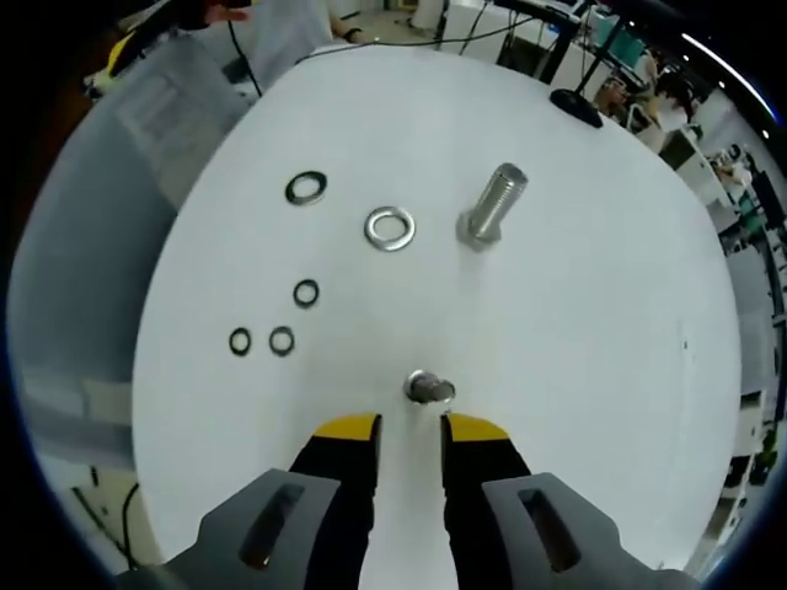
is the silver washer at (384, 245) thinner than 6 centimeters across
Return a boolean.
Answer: True
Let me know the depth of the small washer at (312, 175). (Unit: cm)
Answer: 18.3 centimeters.
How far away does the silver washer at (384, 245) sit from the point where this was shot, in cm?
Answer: 16.9 centimeters.
